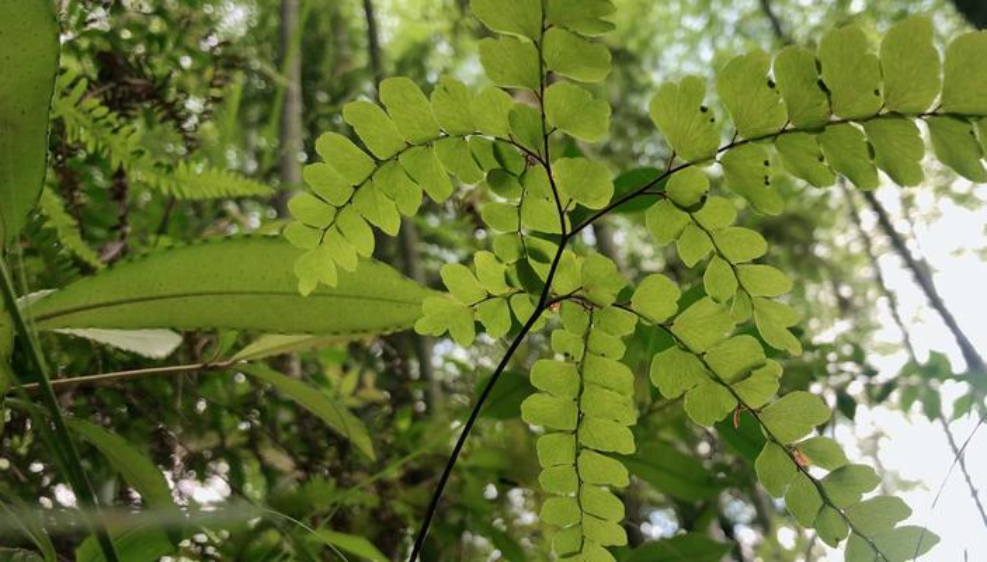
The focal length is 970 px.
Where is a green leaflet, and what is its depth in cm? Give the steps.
Position in the image: (230, 292)
Endpoints: (31, 304), (427, 292)
Size in the image = √((427 - 31)² + (304 - 292)²) = 396 px
Real size ≈ 14.4 cm
Distance = focal length · real size / size in the image = 970 · 14.4 / 396 = 35.3 cm
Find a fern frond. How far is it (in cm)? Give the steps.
Position in the image: (198, 181)
Endpoints: (132, 174), (271, 190)
Size in the image = √((271 - 132)² + (190 - 174)²) = 140 px
Real size ≈ 6.7 cm
Distance = focal length · real size / size in the image = 970 · 6.7 / 140 = 46.4 cm
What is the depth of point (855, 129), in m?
0.276
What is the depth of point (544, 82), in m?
0.281
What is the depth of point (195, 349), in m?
0.487
